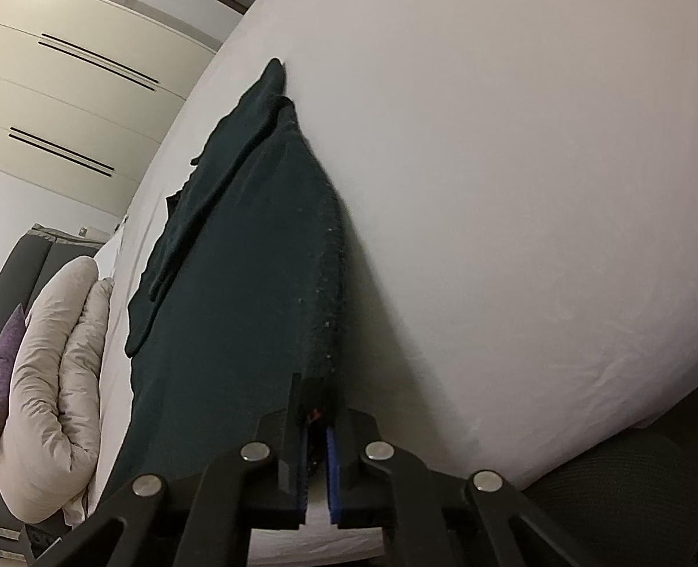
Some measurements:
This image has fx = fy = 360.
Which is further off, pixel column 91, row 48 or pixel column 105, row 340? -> pixel column 91, row 48
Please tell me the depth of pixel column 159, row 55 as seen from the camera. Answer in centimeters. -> 198.9
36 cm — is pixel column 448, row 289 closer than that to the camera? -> Yep.
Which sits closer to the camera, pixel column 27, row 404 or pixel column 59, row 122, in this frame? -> pixel column 27, row 404
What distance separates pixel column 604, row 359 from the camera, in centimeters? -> 10.3
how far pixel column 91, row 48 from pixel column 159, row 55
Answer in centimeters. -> 56.6
